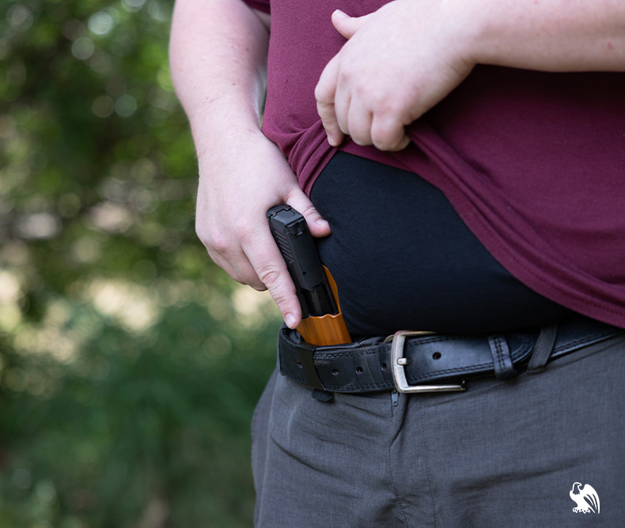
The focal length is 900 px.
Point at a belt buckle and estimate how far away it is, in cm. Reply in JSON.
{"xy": [406, 361], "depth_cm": 71.3}
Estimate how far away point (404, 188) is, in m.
0.698
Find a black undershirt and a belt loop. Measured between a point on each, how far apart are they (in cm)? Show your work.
Black undershirt: pixel (413, 258), depth ~ 69.3 cm
Belt loop: pixel (543, 349), depth ~ 67.7 cm
Offset in the image plane ~ 11.8 cm
Depth offset = 69.3 - 67.7 = 1.6 cm
Straight-line distance = sqrt(offset in the image plane**2 + depth offset**2) = sqrt(11.8**2 + 1.6**2) = 11.9 cm
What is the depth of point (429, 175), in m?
0.686
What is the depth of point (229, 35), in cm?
91.4
